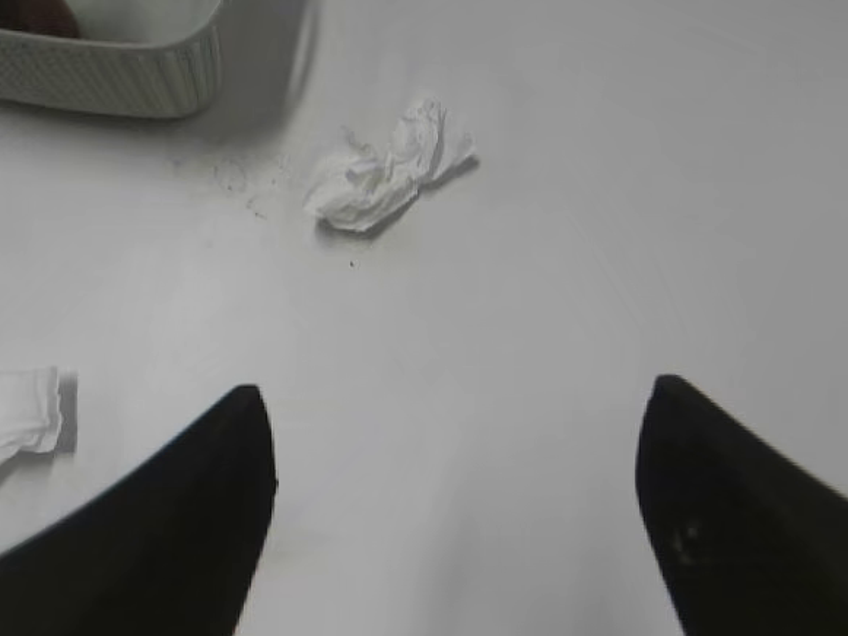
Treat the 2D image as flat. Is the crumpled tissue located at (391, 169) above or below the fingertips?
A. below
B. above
B

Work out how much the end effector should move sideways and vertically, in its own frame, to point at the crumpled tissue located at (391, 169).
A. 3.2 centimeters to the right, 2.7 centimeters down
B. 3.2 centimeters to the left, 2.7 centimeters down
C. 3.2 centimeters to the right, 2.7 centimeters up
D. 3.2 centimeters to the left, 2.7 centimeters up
B

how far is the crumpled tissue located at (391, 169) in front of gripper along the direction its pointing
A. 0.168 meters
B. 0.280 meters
B

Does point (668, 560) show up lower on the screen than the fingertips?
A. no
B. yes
B

